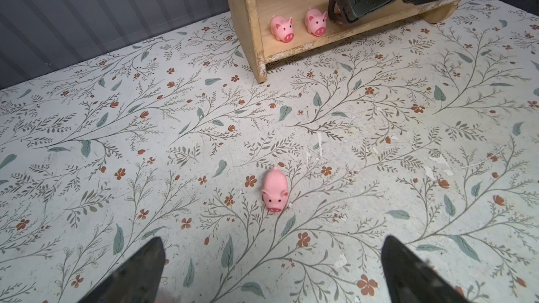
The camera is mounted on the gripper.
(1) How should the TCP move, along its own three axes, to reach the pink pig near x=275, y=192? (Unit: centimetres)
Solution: 0.6cm right; 9.9cm down; 14.0cm forward.
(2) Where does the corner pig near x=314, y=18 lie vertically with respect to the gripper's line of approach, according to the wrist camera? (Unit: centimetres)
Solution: 7.2cm up.
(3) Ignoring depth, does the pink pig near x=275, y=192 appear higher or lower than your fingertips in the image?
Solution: Higher.
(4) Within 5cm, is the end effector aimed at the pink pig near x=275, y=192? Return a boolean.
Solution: False
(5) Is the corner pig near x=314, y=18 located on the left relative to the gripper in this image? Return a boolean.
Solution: False
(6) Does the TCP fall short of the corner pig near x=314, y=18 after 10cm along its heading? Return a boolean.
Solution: True
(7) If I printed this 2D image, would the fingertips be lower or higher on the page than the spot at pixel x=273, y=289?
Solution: Higher.
